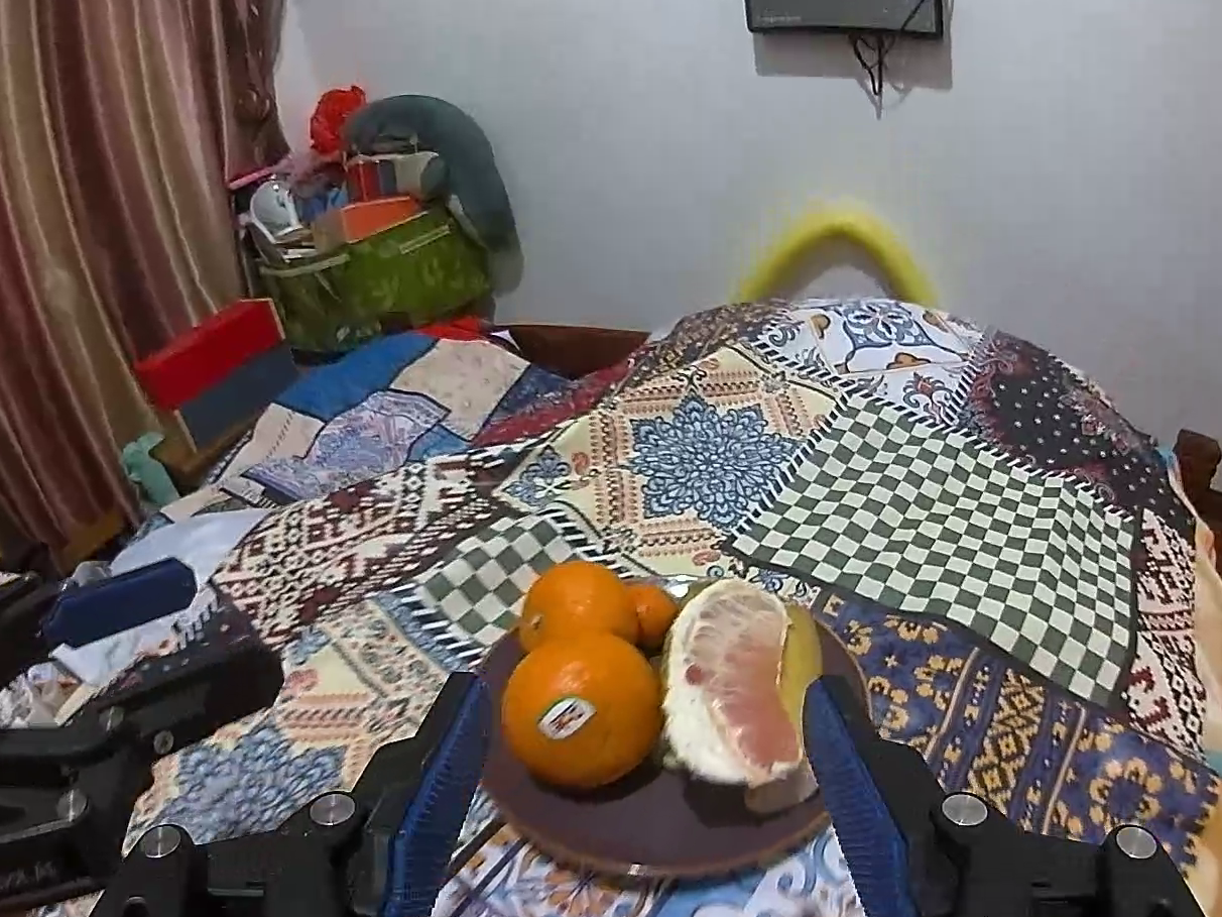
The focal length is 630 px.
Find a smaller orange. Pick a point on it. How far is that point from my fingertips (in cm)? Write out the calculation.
Where the fingertips would meet: pixel (648, 707), depth ≈ 12.9 cm
Smaller orange: pixel (580, 597), depth ≈ 29.4 cm
Forward = object depth - fingertip depth = 29.4 - 12.9 = 16.5 cm
Right of the fingertips ≈ -3.1 cm
Down from the fingertips ≈ -0.7 cm
Straight-line distance = √(forward² + right² + down²) = √(16.5² + (-3.1)² + (-0.7)²) = 16.8 cm
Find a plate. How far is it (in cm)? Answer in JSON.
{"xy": [658, 820], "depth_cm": 24.5}
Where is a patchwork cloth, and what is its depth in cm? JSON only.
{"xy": [899, 510], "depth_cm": 40.3}
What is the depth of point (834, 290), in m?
1.295
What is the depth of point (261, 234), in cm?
141.9
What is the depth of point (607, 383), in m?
0.634
